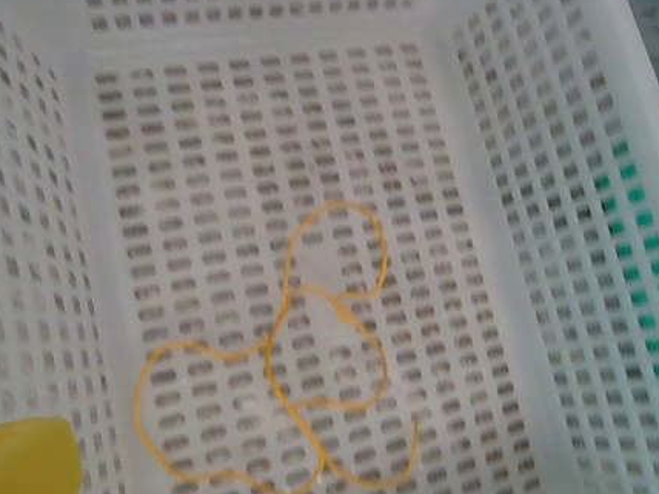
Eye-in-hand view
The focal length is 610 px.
Question: If you stood in front of the camera looking at it, would the white basket at pixel x=154, y=56 be on your left?
Answer: no

Question: If you swept your gaze across the photo from one side edge to the other, which edge, left or right, should you start from to reach the white basket at pixel x=154, y=56 as early as possible?
Answer: left

